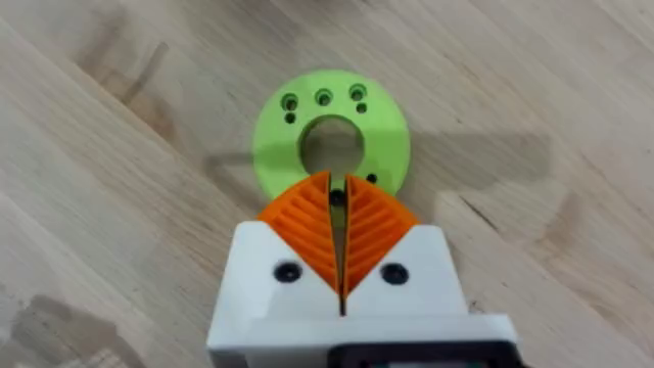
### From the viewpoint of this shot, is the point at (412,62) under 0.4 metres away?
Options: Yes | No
Yes

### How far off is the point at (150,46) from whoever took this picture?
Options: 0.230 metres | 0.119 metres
0.230 metres

